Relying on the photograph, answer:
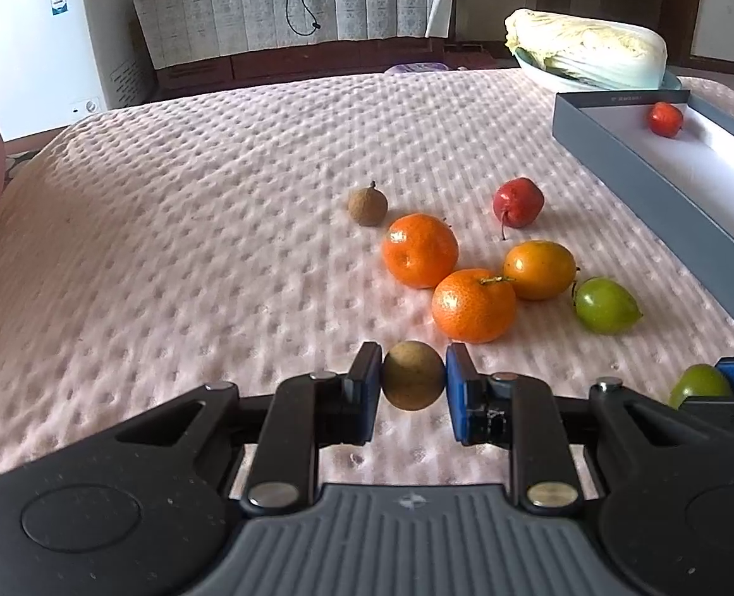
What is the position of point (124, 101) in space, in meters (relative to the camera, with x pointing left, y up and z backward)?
(1.001, 0.751, -1.599)

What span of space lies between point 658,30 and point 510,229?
2.885 m

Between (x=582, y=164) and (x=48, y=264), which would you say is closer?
(x=48, y=264)

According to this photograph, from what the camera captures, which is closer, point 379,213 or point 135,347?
point 135,347

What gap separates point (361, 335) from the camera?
0.785 feet

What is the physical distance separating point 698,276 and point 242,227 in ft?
0.987

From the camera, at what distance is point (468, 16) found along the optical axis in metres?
1.846

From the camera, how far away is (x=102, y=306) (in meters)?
0.263

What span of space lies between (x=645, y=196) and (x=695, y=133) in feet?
0.659

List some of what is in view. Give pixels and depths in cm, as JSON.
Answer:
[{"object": "pink bedspread", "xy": [162, 259], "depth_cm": 29.3}, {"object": "smooth yellow-orange oval fruit", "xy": [540, 269], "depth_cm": 23.0}, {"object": "small round brown fruit", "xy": [413, 375], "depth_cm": 14.2}]

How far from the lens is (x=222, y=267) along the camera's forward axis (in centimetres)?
28.4

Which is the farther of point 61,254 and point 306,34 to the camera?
point 306,34

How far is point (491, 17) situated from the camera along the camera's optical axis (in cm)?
185.1

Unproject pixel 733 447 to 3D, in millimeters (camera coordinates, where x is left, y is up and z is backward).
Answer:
(-60, -27, -58)

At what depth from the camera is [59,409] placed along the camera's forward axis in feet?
0.683

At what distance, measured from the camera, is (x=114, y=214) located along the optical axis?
1.092 feet

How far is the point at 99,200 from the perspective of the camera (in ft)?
1.152

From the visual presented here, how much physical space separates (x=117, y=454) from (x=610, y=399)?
9.6 cm
